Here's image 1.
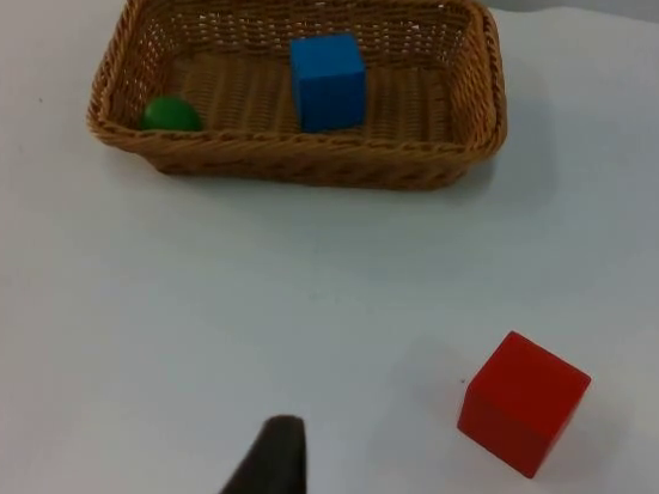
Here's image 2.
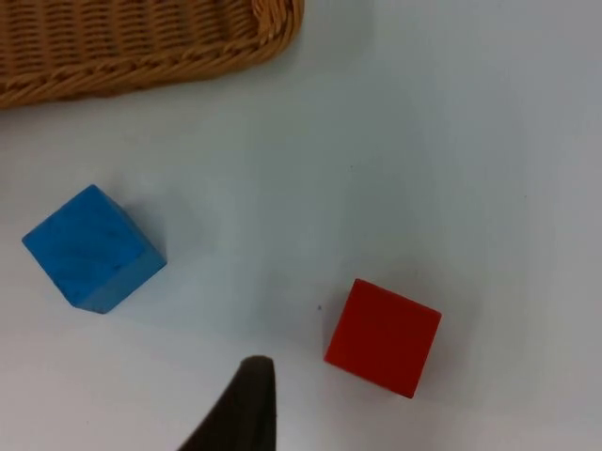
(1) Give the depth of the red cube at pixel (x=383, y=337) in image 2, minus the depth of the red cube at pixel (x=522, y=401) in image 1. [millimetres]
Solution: -80
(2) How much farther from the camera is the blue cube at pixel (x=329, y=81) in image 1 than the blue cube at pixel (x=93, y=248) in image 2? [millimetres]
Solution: 221
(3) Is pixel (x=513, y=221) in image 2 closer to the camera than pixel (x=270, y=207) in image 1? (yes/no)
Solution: yes
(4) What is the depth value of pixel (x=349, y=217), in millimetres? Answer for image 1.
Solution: 530
